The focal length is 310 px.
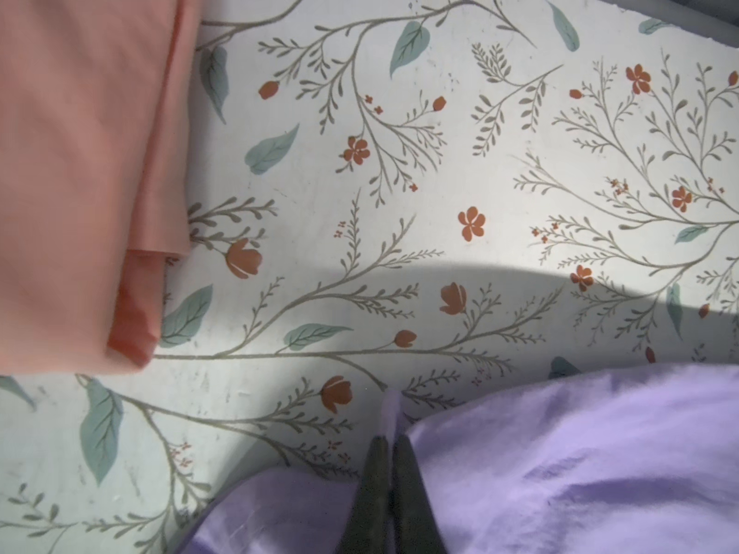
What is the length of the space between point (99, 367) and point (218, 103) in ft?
0.37

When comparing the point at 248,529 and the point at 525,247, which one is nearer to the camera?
the point at 248,529

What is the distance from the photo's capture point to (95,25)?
109 mm

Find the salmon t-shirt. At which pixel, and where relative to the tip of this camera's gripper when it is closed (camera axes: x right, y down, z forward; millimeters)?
(40, 192), offset (-107, -76, 10)

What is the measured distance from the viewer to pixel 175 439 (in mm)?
142

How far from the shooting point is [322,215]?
15.5 cm

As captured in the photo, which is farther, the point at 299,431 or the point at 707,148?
the point at 707,148

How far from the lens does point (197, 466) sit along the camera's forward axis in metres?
0.14

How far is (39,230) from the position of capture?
0.10m

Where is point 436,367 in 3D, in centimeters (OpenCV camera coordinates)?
(3.5, 4.4, 15.9)

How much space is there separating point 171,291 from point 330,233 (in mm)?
74

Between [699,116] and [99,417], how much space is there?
369mm

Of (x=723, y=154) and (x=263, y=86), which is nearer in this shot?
(x=263, y=86)

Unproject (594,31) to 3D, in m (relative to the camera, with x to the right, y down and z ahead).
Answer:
(0.138, -0.141, 0.182)

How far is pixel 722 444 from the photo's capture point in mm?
172

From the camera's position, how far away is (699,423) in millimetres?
169

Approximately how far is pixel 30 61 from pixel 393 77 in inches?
5.38

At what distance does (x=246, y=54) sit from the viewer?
15.3 cm
